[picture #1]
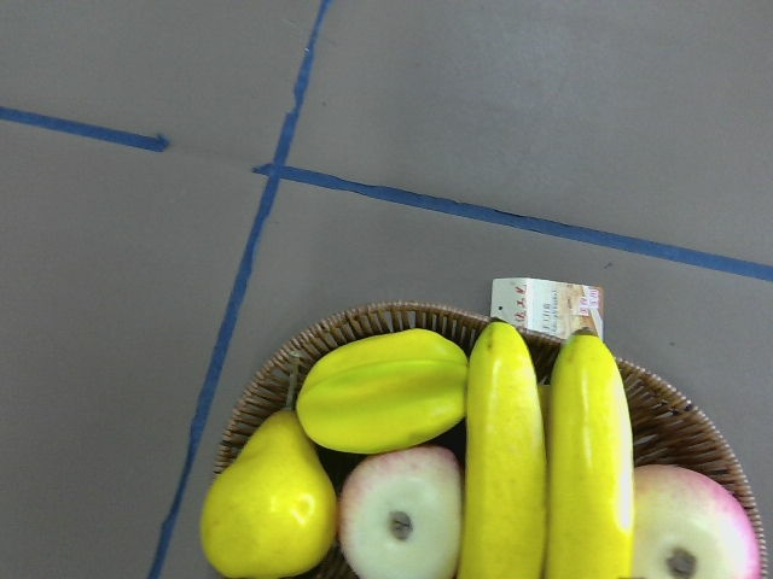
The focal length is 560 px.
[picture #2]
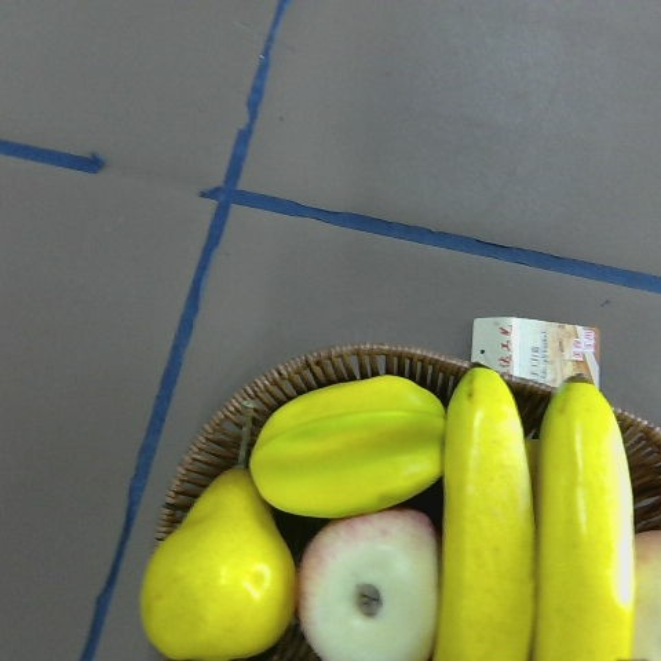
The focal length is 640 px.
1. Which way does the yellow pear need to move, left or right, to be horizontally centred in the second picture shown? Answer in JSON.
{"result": "right"}
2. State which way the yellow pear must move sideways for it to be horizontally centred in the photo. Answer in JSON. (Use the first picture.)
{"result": "right"}
